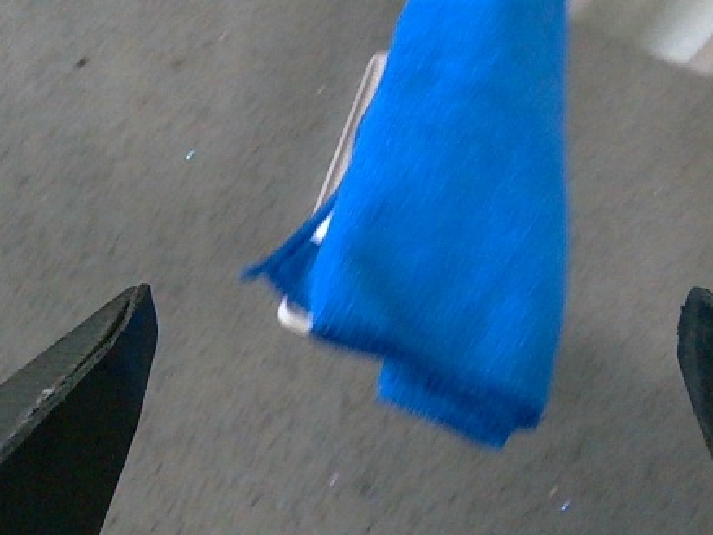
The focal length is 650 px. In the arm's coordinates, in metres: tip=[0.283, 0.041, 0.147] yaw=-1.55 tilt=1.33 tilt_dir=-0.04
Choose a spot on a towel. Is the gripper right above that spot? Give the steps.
Towel: at (435, 274)
Spot straight below the gripper: below the picture
Gap right in the picture ≈ 0.059 m
Gap up in the picture ≈ 0.113 m
Picture right, in the arm's axes = (cos(yaw), sin(yaw)) = (cos(-1.55), sin(-1.55)) = (0.021, -1.000)
Picture up, in the arm's axes = (-sin(yaw), cos(yaw)) = (1.000, 0.021)
Move = gap right * picture right + gap up * picture up = 0.059 * (0.021, -1.000) + 0.113 * (1.000, 0.021) = (0.114, -0.057) m
Target = tip + move = (0.283, 0.041) + (0.114, -0.057) = (0.397, -0.016) m
Length of the move = sqrt(0.114^2 + (-0.057)^2) = 0.127 m
Lined up (within 0.02 m)? 0.127 >= 0.02, so no
